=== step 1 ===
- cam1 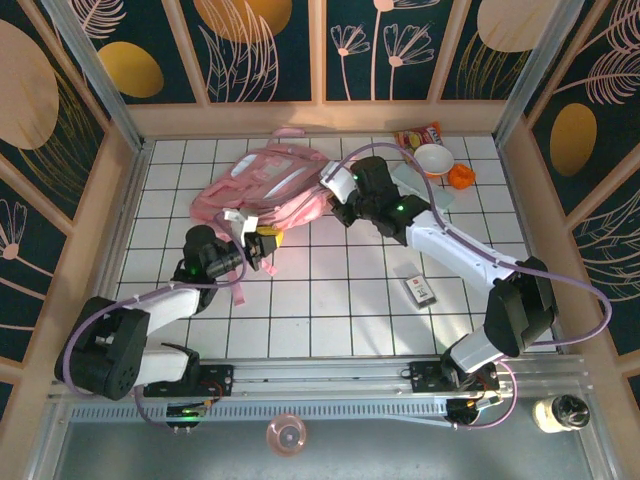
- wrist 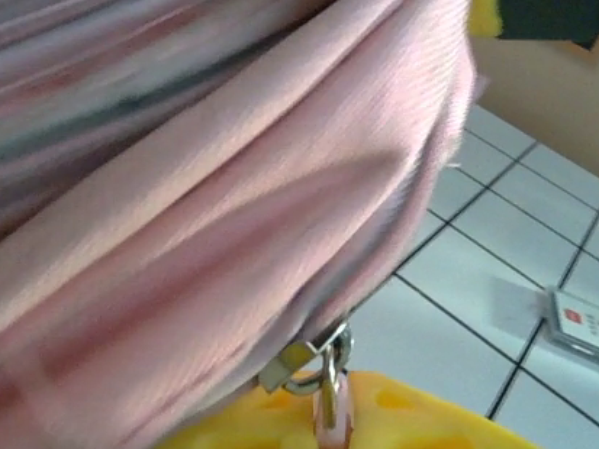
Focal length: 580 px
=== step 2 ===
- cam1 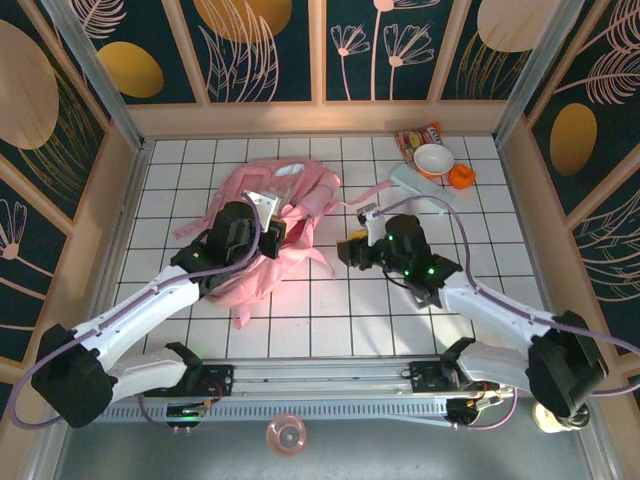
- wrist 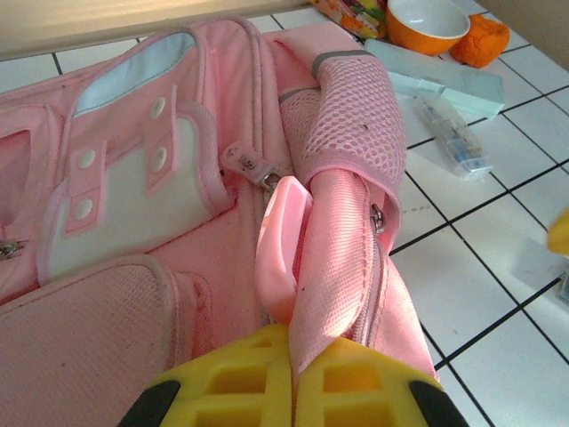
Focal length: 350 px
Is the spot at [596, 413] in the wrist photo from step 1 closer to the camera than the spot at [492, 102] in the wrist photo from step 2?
yes

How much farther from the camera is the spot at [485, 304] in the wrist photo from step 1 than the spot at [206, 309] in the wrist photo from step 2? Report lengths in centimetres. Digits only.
25.8

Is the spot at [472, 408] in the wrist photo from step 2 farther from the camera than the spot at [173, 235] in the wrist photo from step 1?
yes

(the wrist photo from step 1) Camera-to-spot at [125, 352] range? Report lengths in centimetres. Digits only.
6.2

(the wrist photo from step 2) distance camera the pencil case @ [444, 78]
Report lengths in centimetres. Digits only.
46.1

